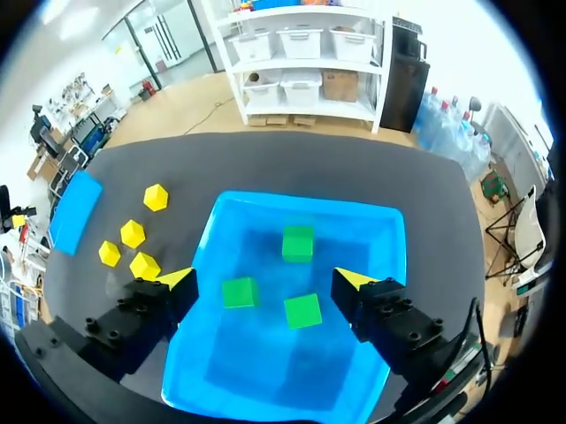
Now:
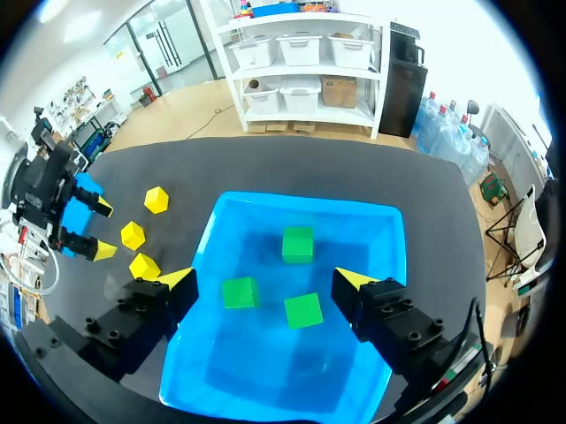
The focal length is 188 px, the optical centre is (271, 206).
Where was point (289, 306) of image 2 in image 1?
[289, 307]
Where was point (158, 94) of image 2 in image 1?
[158, 88]
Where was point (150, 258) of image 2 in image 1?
[150, 256]
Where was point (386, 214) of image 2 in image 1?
[387, 215]
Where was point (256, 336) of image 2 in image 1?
[256, 334]
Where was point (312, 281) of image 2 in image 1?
[312, 281]
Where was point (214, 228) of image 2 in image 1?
[214, 227]
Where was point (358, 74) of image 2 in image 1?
[359, 68]
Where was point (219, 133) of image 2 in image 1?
[219, 127]
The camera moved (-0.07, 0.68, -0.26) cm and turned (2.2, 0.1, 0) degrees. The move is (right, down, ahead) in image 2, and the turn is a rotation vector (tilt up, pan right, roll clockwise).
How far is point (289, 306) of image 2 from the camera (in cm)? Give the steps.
Match in image 1: (289, 307)
Lens distortion: too large to triangulate
Depth by eye ≈ 14.3 cm
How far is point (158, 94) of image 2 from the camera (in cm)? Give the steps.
Match in image 1: (158, 88)
Lens distortion: too large to triangulate
Depth by eye ≈ 312.0 cm
